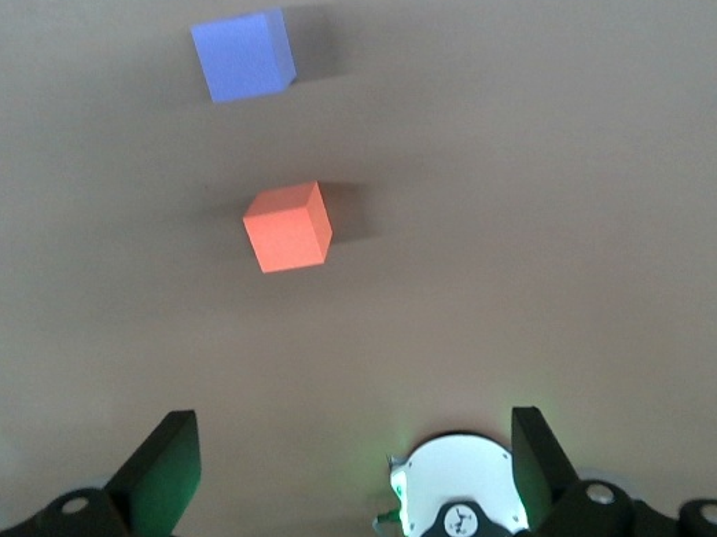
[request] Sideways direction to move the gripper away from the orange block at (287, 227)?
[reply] right
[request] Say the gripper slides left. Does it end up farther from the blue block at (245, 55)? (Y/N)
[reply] N
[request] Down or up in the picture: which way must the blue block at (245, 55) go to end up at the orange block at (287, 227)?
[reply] down
